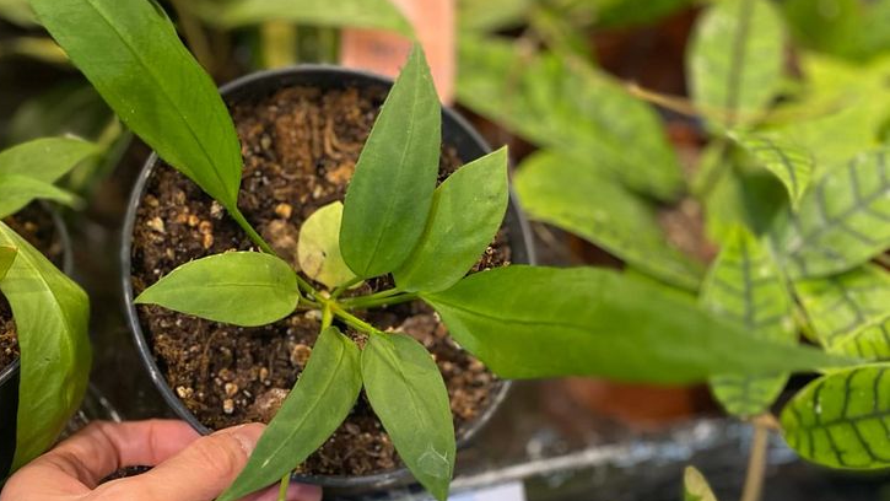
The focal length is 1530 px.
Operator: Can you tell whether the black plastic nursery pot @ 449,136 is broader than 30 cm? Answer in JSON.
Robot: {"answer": false}
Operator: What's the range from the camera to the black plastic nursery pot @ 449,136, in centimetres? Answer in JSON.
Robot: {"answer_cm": 48.9}
